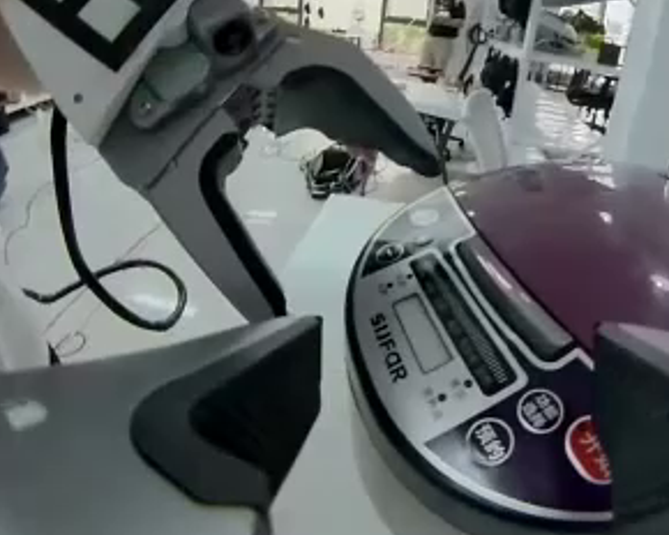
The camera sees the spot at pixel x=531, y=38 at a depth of 99.8 centimeters.
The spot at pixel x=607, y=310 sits 12.0 centimeters from the camera.
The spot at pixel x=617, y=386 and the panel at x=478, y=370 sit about 6.7 centimeters from each other.
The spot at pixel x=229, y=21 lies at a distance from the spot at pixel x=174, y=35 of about 2.3 centimeters.
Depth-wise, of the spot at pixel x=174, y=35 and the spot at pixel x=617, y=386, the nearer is the spot at pixel x=617, y=386.
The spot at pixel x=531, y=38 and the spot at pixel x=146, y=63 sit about 144.7 centimeters from each other.
